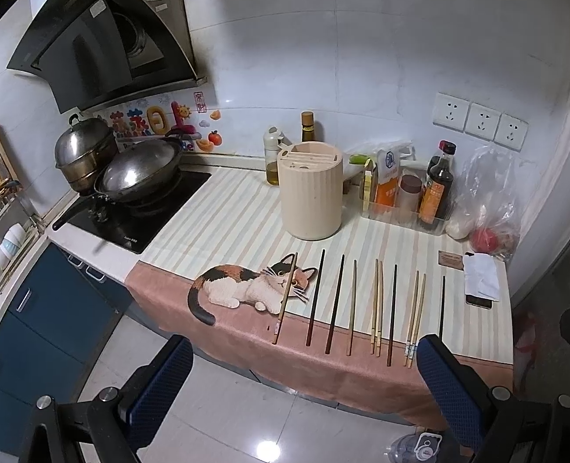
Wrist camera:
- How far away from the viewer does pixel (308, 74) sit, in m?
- Roughly 0.649 metres
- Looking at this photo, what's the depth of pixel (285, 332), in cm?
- Roughly 51.0 centimetres
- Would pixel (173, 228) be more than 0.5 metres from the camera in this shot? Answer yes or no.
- Yes
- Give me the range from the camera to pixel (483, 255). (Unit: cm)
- Roughly 55.1 centimetres
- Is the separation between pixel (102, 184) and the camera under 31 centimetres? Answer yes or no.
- No
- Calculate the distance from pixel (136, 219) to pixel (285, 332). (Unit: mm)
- Roughly 657 millimetres
